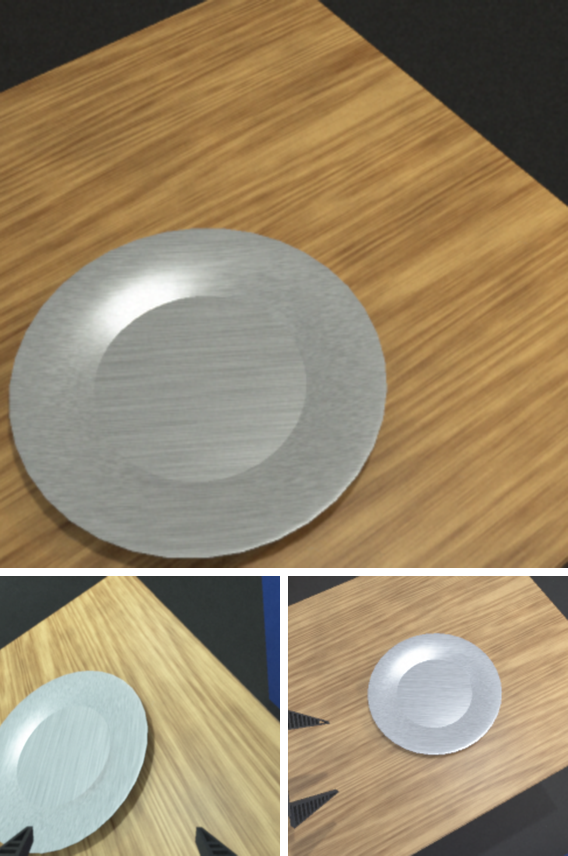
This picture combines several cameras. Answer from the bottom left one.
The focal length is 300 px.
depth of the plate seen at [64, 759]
37.4 cm
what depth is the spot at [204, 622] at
147.3 cm
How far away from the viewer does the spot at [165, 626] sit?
43.9 cm
